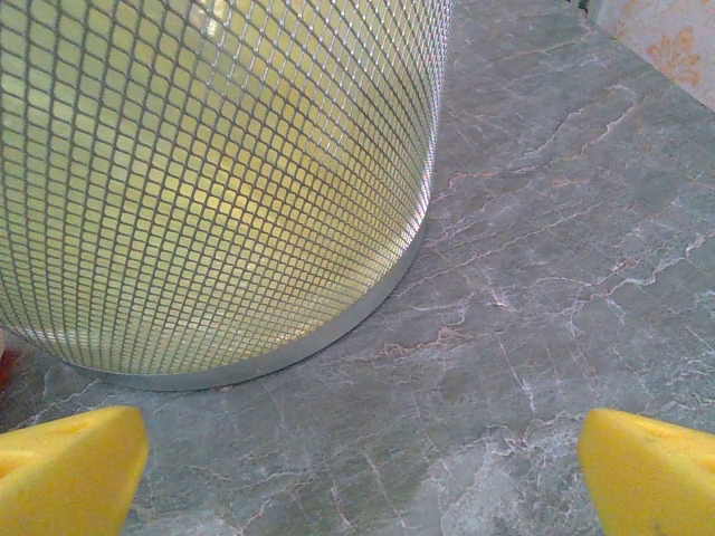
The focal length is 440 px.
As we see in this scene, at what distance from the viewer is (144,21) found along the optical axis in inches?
2.93

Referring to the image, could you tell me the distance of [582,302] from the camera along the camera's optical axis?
181 mm

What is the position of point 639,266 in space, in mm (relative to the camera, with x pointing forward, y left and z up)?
(190, -122, -1)

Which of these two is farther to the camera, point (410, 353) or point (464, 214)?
point (464, 214)

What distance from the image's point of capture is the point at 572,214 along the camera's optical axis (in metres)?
0.212

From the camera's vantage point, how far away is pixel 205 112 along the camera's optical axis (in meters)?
0.091

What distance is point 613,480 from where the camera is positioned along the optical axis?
0.272 feet

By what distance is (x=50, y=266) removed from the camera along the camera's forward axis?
0.336 feet

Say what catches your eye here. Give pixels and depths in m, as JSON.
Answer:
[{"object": "bin", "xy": [225, 168], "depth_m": 0.102}]

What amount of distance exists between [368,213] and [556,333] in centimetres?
9.3

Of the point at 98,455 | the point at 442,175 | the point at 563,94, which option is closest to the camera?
the point at 98,455

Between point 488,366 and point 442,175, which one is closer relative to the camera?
point 488,366

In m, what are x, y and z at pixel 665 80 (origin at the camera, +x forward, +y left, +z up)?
(0.277, -0.194, 0.117)

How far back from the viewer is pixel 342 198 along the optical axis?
5.08 inches

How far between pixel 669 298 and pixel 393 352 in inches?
4.58

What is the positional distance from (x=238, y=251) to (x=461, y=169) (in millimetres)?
157

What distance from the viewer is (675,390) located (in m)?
0.155

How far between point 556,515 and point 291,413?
0.094 meters
